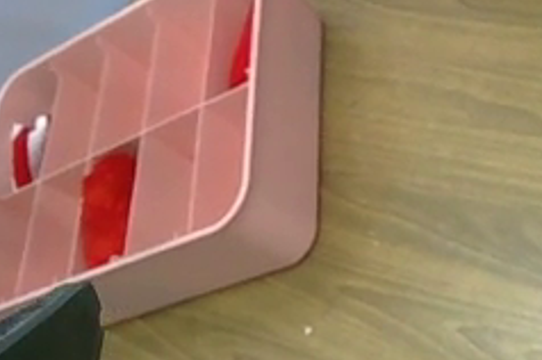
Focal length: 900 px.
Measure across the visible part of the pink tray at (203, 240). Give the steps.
True span ≈ 24.2 cm
Opposite edges: (134, 7), (134, 315)
Span in pixels = 315 - 7 = 308 px
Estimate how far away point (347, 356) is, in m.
0.547
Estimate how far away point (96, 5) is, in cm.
91.5
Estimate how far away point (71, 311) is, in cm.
13.6
